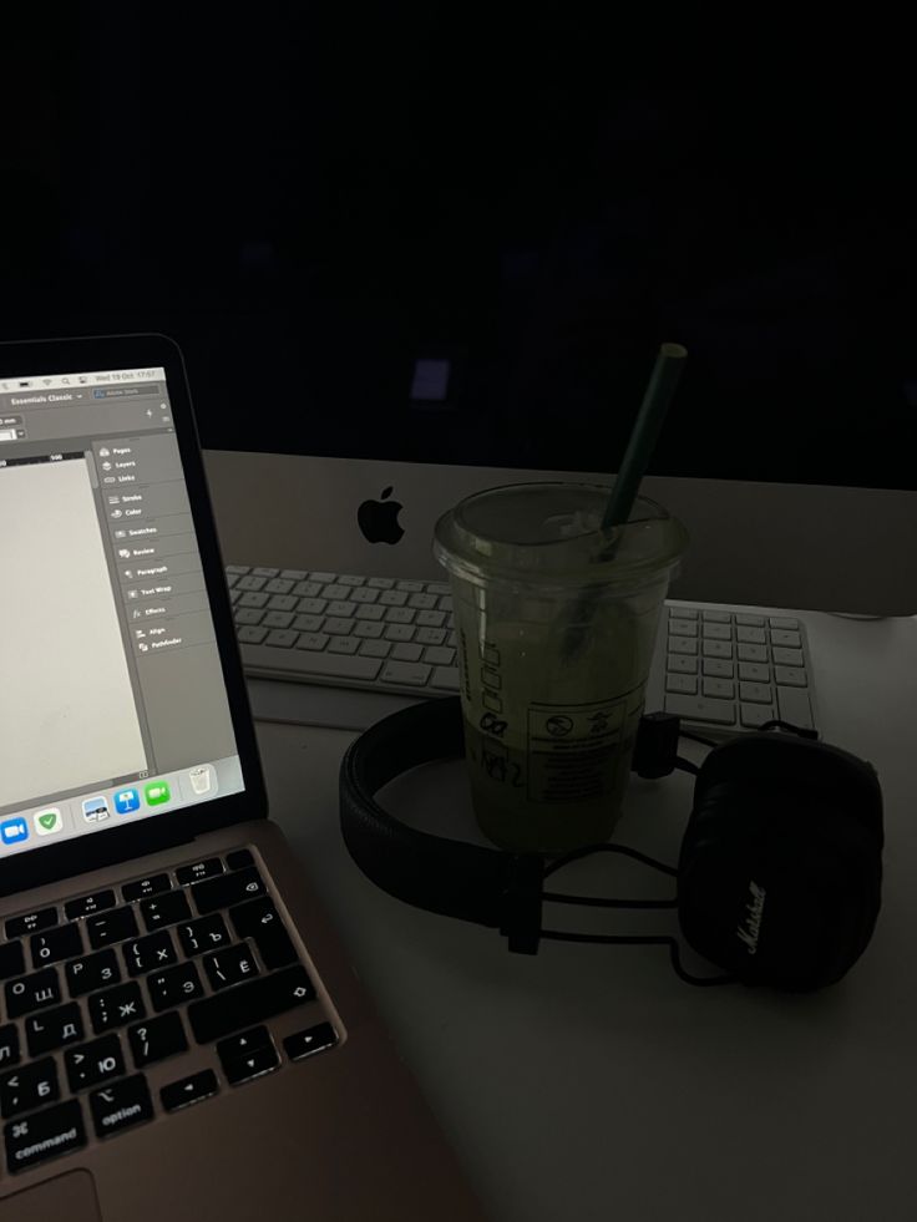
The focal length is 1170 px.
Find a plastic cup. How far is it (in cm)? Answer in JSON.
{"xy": [553, 653], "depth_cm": 42.3}
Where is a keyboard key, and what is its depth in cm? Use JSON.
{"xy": [249, 1003], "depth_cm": 38.9}
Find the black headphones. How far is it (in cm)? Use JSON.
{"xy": [729, 865], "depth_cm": 39.6}
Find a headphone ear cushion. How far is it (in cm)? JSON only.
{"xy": [783, 866], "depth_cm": 38.8}
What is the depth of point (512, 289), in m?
0.512
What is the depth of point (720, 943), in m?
0.410
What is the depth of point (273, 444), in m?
0.574
